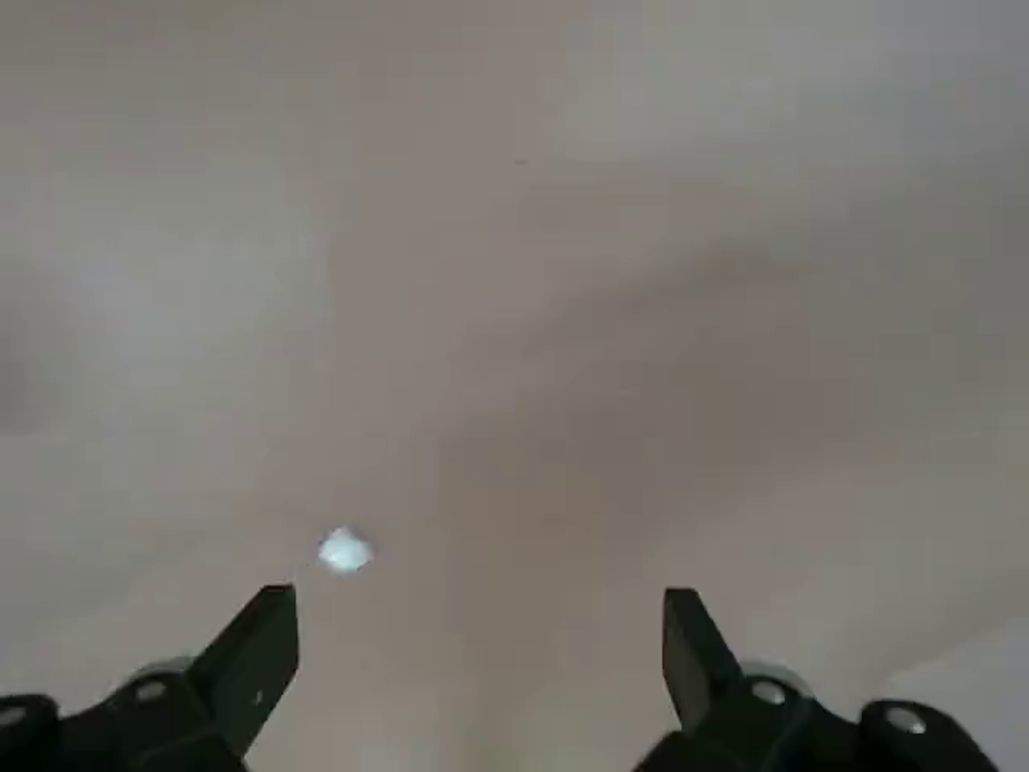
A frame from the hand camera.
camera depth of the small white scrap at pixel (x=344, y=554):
0.499 m
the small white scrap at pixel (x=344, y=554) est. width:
0.035 m
